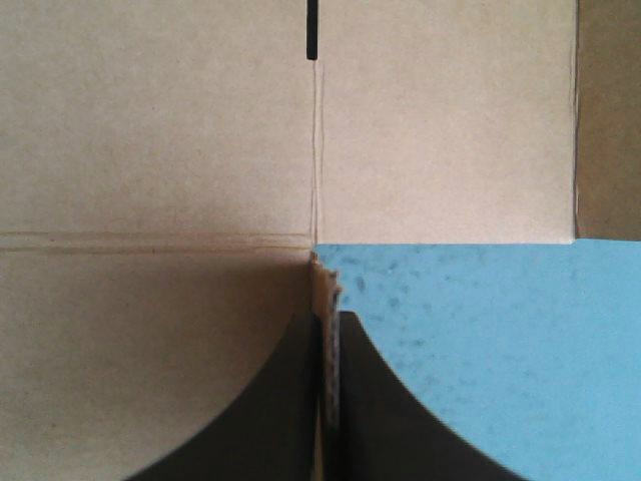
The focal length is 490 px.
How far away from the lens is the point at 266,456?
2.52 inches

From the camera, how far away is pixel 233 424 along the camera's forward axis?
0.239 feet

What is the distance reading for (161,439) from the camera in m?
0.162

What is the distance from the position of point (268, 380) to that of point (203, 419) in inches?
3.68

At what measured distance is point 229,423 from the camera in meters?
0.073

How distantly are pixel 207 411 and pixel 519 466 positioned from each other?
0.139m

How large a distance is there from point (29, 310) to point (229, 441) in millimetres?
109

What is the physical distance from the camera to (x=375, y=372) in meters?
0.090

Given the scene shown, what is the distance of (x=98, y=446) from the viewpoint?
0.510ft

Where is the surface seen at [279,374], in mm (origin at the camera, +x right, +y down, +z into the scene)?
(-7, 28, 89)

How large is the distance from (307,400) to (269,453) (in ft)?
0.068

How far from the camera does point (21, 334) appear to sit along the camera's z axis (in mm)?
148

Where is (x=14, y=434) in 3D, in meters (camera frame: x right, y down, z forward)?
(-0.090, 0.065, 0.148)

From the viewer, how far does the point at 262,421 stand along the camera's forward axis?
74 mm

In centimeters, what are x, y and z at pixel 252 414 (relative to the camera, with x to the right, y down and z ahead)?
(-1.0, 3.0, 7.6)

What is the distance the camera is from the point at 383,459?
0.064 metres

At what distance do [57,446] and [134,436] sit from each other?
2.2cm
